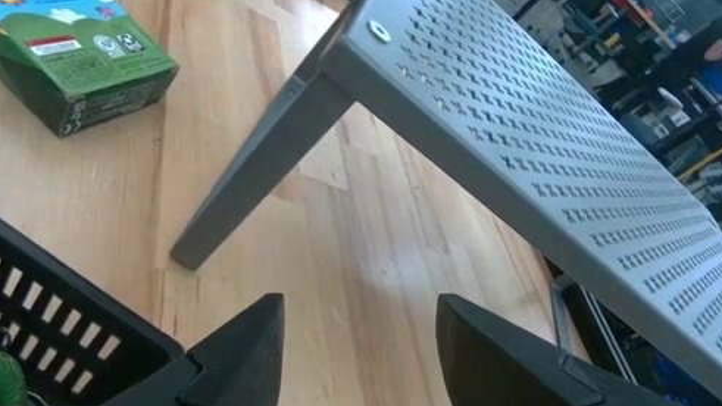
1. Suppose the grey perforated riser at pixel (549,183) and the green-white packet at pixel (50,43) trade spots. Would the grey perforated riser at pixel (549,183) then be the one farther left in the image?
Yes.
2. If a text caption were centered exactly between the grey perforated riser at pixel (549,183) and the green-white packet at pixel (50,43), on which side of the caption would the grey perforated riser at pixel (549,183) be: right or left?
Right.
